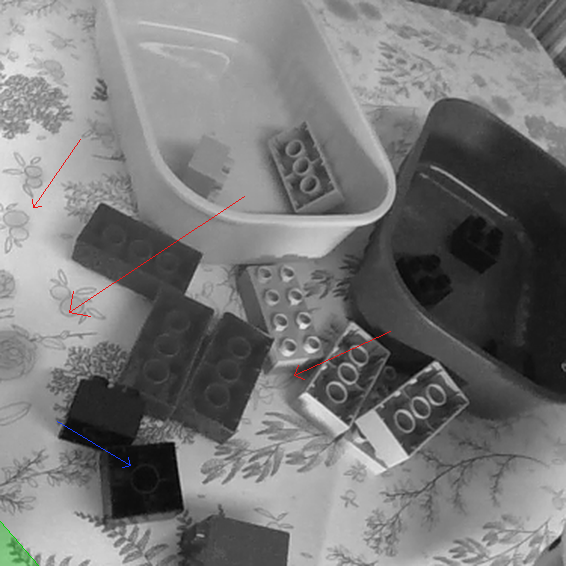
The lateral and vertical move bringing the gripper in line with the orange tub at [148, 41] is 8.6 cm left and 6.4 cm up.
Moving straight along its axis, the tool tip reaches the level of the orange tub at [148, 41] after 41.4 cm.
